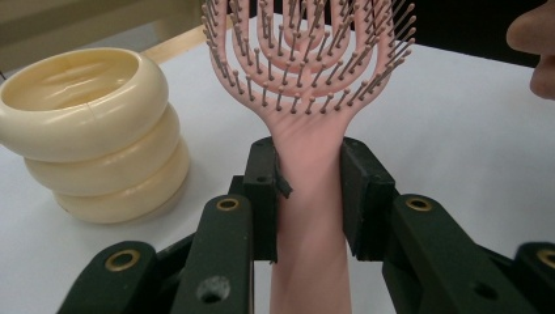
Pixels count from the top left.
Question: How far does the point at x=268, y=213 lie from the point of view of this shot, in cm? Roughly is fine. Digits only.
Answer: 7

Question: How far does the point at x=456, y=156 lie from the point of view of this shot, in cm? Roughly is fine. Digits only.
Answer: 26

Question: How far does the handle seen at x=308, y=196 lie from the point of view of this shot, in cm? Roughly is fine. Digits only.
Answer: 9

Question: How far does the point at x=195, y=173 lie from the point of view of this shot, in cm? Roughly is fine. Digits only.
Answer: 25

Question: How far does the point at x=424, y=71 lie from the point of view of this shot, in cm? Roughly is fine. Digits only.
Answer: 37

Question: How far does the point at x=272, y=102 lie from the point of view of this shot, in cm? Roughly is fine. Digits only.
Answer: 8

